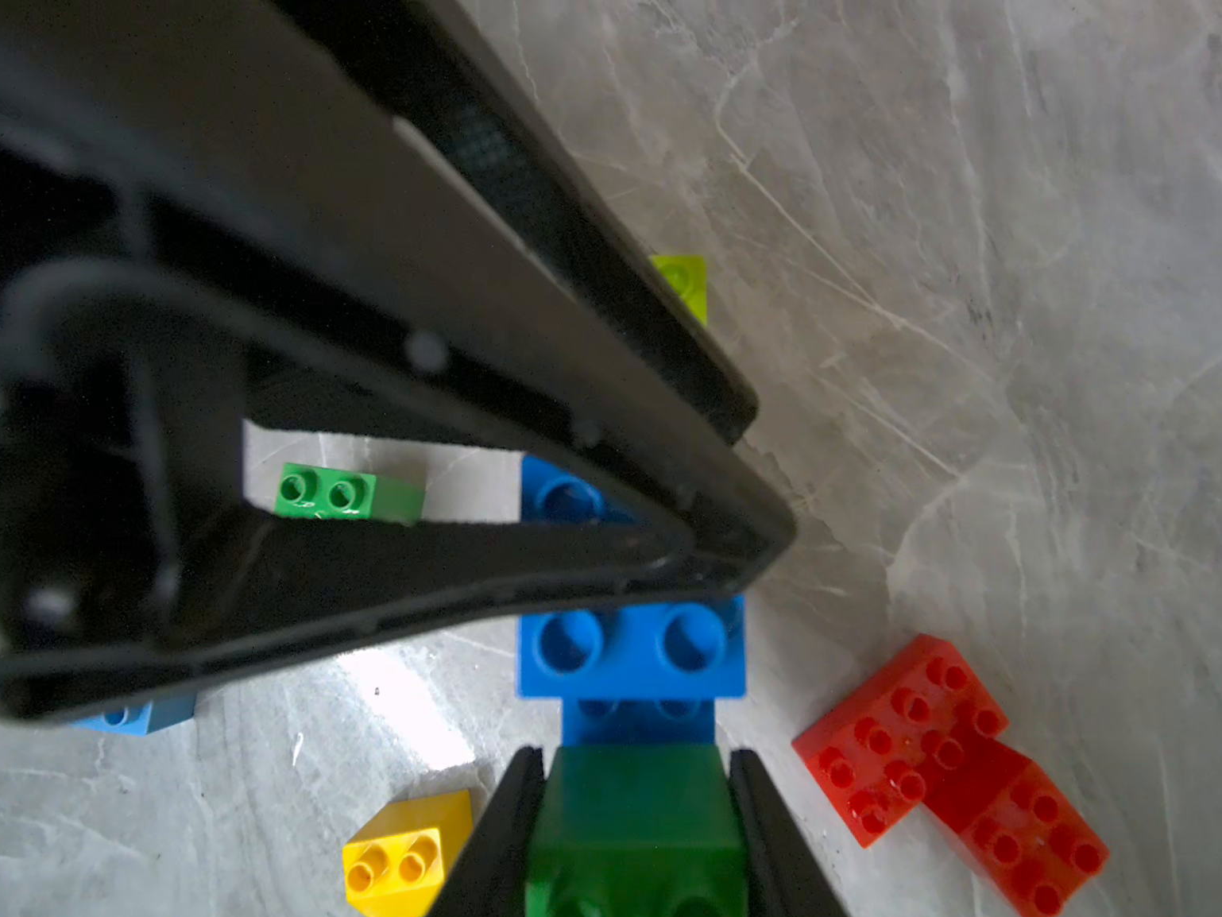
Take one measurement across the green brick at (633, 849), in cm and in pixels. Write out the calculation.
Physical span ≈ 3.0 cm
Edges: (529, 849), (744, 849)
Span in the image = 744 - 529 = 215 px
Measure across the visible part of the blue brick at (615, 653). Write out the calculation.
Physical span ≈ 3.2 cm
Edges: (518, 659), (743, 646)
Span in the image = √((743 - 518)² + (659 - 646)²) = 225 px
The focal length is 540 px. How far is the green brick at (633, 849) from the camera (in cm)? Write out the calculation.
Distance = focal length · physical span / span in the image = 540 · 3.0 / 215 = 7.5 cm
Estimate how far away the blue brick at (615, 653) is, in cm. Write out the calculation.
Distance = focal length · physical span / span in the image = 540 · 3.2 / 225 = 7.7 cm
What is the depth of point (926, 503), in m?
0.208
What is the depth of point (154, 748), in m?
0.202
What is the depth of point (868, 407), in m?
0.213
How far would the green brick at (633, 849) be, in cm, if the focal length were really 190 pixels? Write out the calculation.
Distance = focal length · physical span / span in the image = 190 · 3.0 / 215 = 2.7 cm
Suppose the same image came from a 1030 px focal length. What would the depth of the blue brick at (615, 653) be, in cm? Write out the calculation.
Distance = focal length · physical span / span in the image = 1030 · 3.2 / 225 = 14.6 cm
